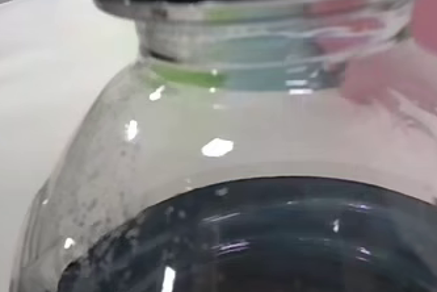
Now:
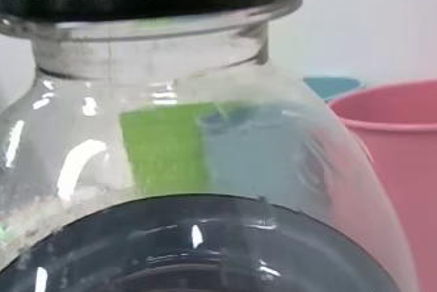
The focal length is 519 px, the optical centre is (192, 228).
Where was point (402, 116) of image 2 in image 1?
out of view
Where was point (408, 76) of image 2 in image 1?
out of view
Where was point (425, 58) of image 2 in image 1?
out of view
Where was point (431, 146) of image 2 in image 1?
out of view
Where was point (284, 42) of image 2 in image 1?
out of view
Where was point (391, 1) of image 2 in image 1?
out of view
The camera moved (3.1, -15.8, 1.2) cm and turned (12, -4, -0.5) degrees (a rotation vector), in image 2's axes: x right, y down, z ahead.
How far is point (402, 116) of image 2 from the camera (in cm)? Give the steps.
Match in image 1: out of view, so can't triangulate
Depth ≈ 44.3 cm
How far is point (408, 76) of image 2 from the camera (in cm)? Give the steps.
Match in image 1: out of view, so can't triangulate
Depth ≈ 47.9 cm
